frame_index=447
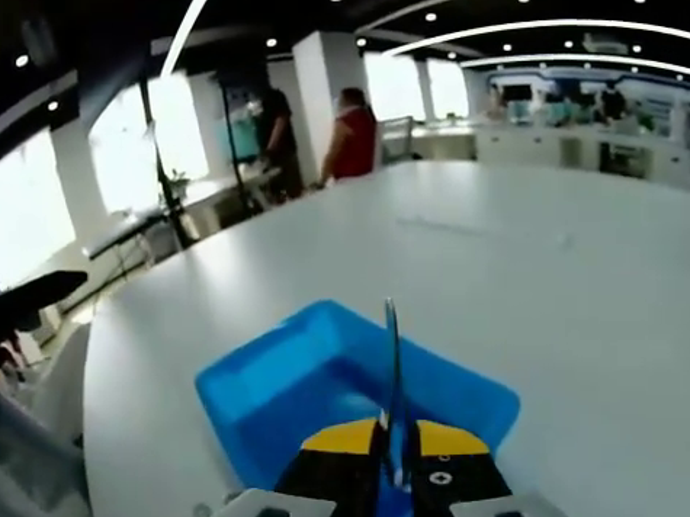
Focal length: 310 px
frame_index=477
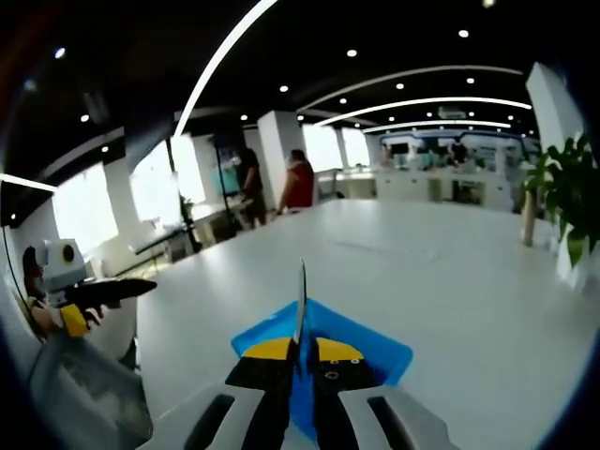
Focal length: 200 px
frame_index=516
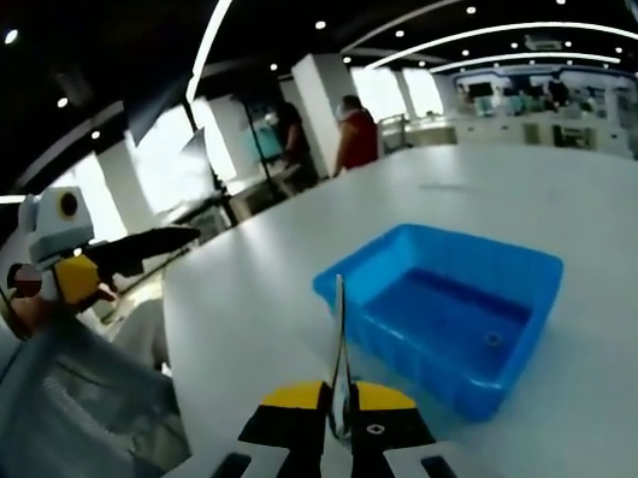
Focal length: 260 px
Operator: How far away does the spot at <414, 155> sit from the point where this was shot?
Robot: From where the picture was taken, the spot at <414, 155> is about 0.94 meters away.
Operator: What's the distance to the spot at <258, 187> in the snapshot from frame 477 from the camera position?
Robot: The scene depth at the spot at <258, 187> in the snapshot from frame 477 is 2.53 meters.
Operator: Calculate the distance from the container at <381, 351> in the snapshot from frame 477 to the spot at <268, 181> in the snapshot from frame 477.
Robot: In the real scene, the container at <381, 351> in the snapshot from frame 477 and the spot at <268, 181> in the snapshot from frame 477 are separated by 4.72 meters, point to point.
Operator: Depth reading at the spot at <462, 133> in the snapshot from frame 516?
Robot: The spot at <462, 133> in the snapshot from frame 516 has a depth from the camera of 2.23 meters.
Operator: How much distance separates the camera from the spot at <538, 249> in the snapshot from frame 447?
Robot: The camera sees the spot at <538, 249> in the snapshot from frame 447 at a depth of 0.34 meters.
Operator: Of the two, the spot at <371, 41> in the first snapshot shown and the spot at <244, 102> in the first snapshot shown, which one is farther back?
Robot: Of the spot at <371, 41> in the first snapshot shown and the spot at <244, 102> in the first snapshot shown, the more distant from the viewpoint is the spot at <371, 41> in the first snapshot shown.
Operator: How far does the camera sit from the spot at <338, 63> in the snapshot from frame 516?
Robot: From where the picture was taken, the spot at <338, 63> in the snapshot from frame 516 is about 3.65 meters away.
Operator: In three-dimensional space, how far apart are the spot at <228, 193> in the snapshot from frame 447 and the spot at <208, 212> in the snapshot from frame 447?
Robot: The spot at <228, 193> in the snapshot from frame 447 and the spot at <208, 212> in the snapshot from frame 447 sit about 0.87 meters from each other.
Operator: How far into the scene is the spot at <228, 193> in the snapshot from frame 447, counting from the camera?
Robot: The distance from the camera to the spot at <228, 193> in the snapshot from frame 447 comes out to 2.01 meters.
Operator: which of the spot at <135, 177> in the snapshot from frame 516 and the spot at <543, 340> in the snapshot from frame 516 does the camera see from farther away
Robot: Between the spot at <543, 340> in the snapshot from frame 516 and the spot at <135, 177> in the snapshot from frame 516, the one that lies farther from the camera is the spot at <135, 177> in the snapshot from frame 516.
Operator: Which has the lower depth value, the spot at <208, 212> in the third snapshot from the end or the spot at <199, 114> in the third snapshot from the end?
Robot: Of the spot at <208, 212> in the third snapshot from the end and the spot at <199, 114> in the third snapshot from the end, nearest the camera position is the spot at <208, 212> in the third snapshot from the end.
